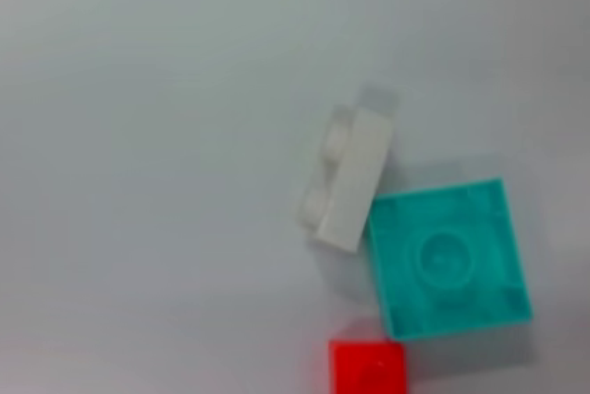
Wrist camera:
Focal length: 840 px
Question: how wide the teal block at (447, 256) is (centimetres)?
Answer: 3.3cm

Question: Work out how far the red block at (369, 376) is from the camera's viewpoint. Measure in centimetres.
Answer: 18.7cm

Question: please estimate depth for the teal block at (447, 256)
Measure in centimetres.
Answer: 19.1cm

